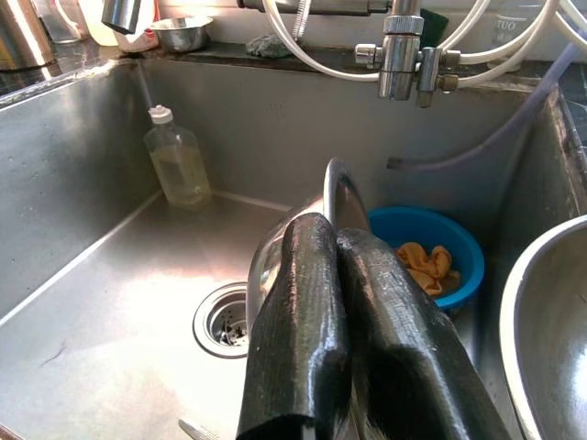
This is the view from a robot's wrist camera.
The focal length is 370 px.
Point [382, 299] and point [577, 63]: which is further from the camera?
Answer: Point [577, 63]
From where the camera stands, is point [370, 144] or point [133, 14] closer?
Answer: Point [133, 14]
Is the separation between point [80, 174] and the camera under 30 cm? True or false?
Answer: False
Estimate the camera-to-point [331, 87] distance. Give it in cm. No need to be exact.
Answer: 43 cm
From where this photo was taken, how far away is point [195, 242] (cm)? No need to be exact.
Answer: 54 cm
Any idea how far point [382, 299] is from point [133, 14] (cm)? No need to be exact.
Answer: 29 cm
